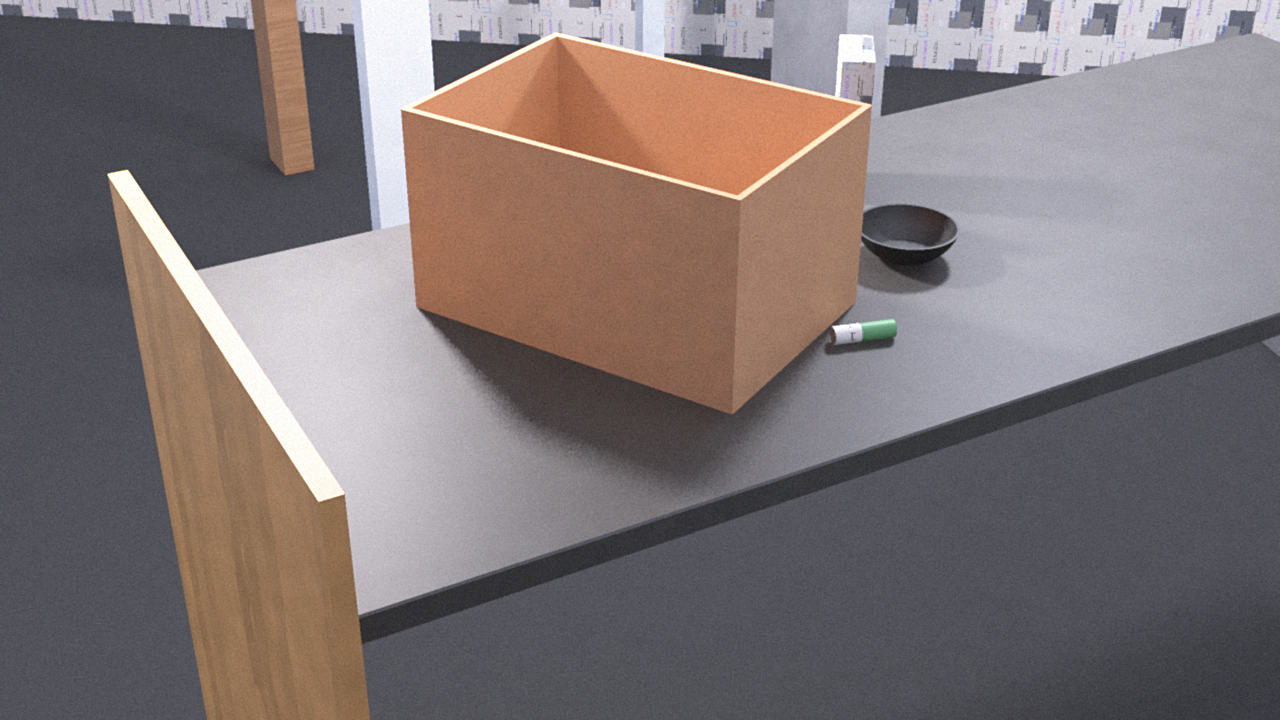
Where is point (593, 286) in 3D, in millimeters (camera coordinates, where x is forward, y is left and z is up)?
(1527, 44, 70)

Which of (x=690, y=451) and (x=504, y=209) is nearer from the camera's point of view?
(x=690, y=451)

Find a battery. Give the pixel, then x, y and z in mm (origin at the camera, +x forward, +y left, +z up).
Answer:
(863, 331), at (1606, -223, 28)

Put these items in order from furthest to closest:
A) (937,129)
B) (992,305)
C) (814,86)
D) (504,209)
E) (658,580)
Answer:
(814,86) → (658,580) → (937,129) → (992,305) → (504,209)

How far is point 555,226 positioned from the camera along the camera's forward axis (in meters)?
1.52

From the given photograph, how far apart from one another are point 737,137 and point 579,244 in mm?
256

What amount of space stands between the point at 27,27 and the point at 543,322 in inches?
159.15

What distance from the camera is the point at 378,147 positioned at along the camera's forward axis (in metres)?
3.20

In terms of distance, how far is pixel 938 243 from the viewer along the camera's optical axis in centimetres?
178.3

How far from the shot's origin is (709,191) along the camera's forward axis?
1403 millimetres

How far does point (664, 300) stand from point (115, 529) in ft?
5.46

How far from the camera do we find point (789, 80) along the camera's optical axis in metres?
4.08

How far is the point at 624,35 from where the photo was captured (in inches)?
191.30

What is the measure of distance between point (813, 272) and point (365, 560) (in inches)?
20.96

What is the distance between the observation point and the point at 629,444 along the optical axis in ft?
4.78

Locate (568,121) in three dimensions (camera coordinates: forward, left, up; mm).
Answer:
(1788, 79, 265)

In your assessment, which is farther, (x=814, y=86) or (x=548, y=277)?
(x=814, y=86)

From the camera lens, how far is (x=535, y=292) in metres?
1.57
